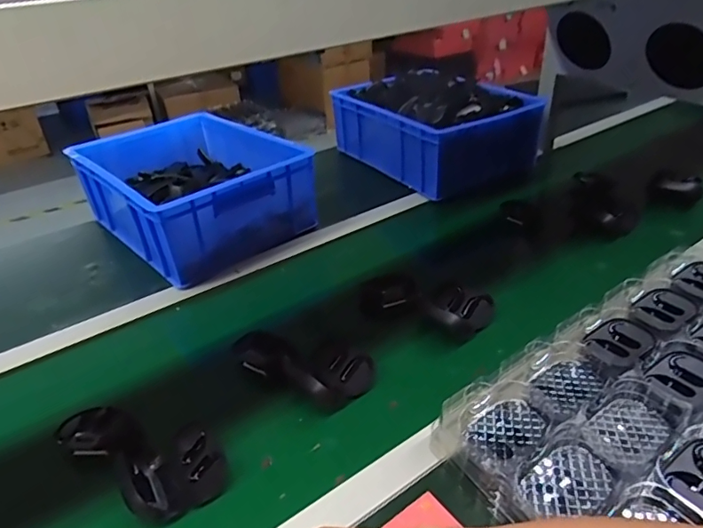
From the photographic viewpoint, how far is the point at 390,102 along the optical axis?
3.857ft

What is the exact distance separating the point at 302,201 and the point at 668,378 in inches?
23.55

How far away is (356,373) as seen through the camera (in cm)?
61.5

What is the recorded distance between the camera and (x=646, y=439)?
0.49 meters

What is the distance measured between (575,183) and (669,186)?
0.545ft

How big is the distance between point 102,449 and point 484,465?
1.296ft

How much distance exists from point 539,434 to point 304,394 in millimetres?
254

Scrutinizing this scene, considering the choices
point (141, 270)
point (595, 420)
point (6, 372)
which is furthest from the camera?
point (141, 270)

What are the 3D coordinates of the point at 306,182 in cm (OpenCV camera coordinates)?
(-7.8, -14.1, 88.1)

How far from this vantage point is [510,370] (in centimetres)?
56.5

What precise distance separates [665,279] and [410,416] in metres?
0.39

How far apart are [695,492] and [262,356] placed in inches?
17.81

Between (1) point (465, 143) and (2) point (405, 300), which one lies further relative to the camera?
(1) point (465, 143)

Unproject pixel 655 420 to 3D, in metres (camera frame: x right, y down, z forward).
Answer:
(0.305, 0.156, 0.510)

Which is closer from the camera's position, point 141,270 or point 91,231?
point 141,270

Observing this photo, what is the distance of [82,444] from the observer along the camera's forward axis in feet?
1.78

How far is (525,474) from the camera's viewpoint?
18.44 inches

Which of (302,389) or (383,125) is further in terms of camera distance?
(383,125)

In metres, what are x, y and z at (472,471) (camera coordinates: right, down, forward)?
(0.113, 0.194, 0.476)

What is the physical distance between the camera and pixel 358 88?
3.817 ft

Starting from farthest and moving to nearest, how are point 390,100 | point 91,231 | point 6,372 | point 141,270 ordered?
point 390,100
point 91,231
point 141,270
point 6,372

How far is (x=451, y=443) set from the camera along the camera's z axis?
0.50m

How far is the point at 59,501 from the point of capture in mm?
535
